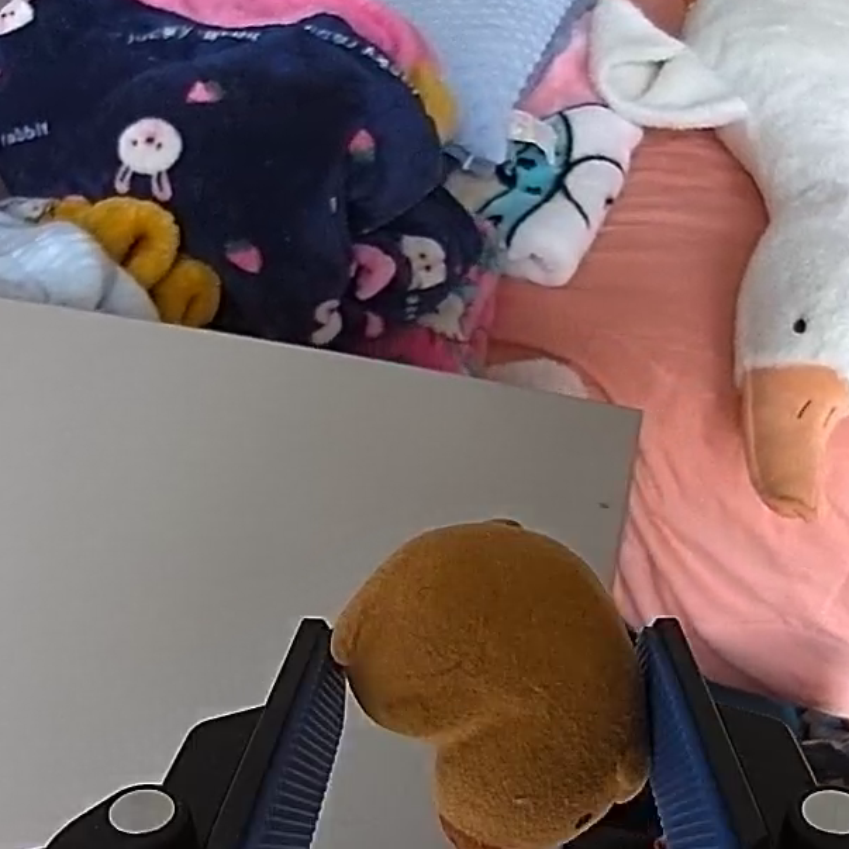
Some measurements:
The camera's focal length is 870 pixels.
The brown plush toy: how wide? [mm] Just the number.
Answer:
30
Length of the brown plush toy? [mm] Just the number.
Answer:
43
Depth estimate for the brown plush toy, please. [mm] Just the number.
Answer:
102
